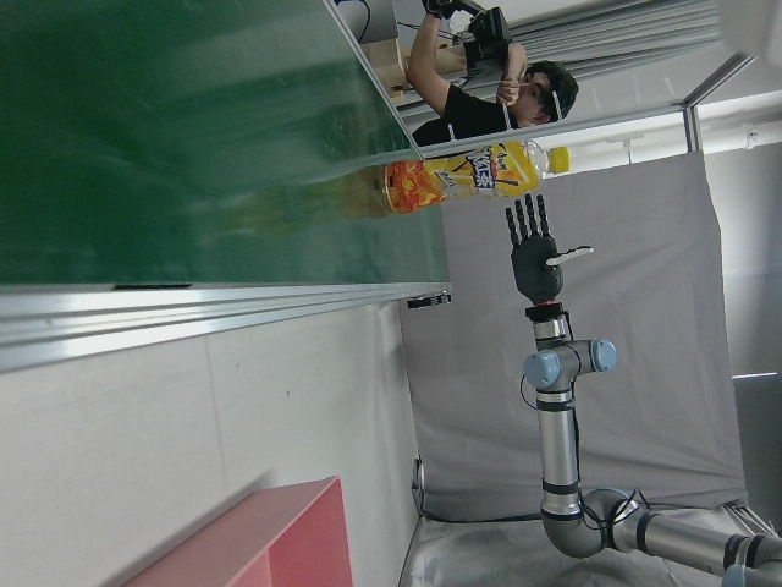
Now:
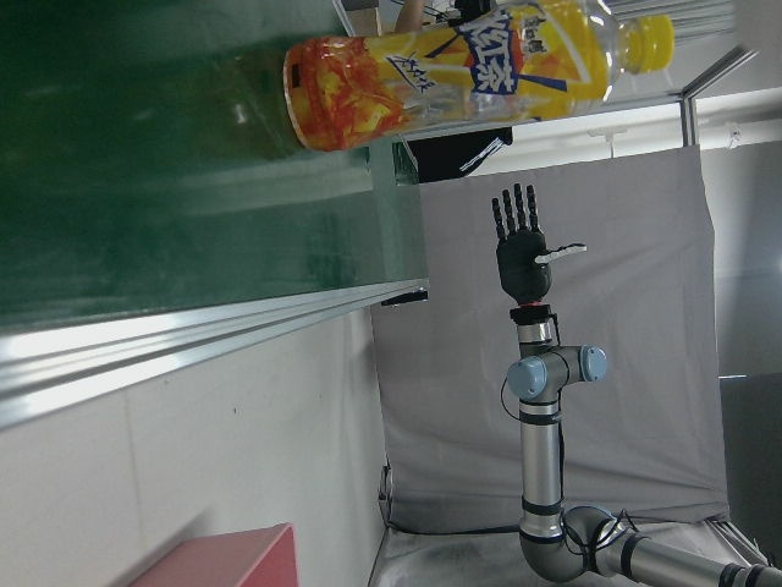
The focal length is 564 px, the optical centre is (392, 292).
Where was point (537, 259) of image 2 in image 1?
[548, 262]
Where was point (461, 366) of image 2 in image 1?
[485, 364]
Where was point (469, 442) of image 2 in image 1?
[495, 435]
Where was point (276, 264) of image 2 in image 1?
[333, 262]
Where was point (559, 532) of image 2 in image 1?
[577, 510]
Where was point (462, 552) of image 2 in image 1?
[490, 536]
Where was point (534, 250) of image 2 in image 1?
[546, 253]
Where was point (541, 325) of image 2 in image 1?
[555, 322]
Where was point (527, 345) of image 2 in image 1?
[542, 341]
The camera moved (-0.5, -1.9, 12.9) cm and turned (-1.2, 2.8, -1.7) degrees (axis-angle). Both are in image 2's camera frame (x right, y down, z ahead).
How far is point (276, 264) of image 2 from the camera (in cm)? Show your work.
Same point in image 1: (333, 262)
Lens distortion: small
With the camera's turn undone = (333, 262) rotated by (1.2, -2.8, 1.7) degrees = (306, 248)
Disparity in x = 306 - 276 = 30 px
Pixels from centre = 306 - 392 = -86 px
Depth = (focal length × move right - pixels from centre × move ahead) / disparity = (564 × (-0.5) - (-86) × 12.9) / 30 = (-282 - (-1109.4)) / 30 = 827.4 / 30 = 27.6 cm
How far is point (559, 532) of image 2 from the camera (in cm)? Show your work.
Same point in image 1: (577, 510)
Lens distortion: small
With the camera's turn undone = (577, 510) rotated by (1.2, -2.8, 1.7) degrees = (539, 498)
Disparity in y = 498 - 532 = -34 px
Pixels from centre = 498 - 292 = 206 px
Depth = (focal length × move down - pixels from centre × move ahead) / disparity = (564 × (-1.9) - 206 × 12.9) / (-34) = (-1071.6 - 2657.4) / (-34) = -3729 / (-34) = 109.7 cm
